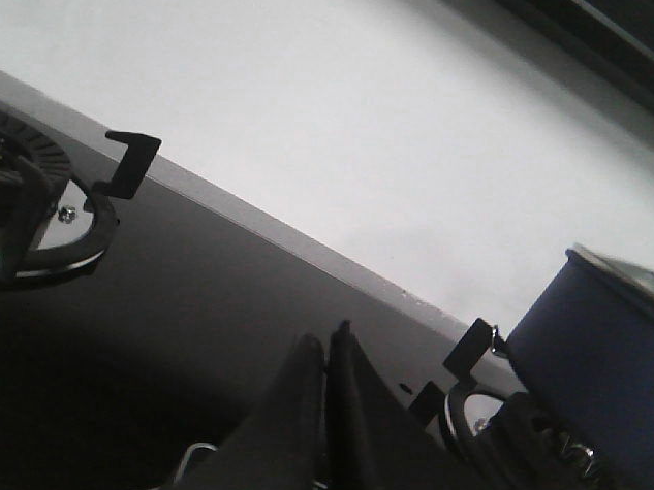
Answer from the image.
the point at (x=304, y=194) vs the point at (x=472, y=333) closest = the point at (x=472, y=333)
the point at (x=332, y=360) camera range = 10.3 centimeters
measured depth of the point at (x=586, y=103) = 55.1 centimeters
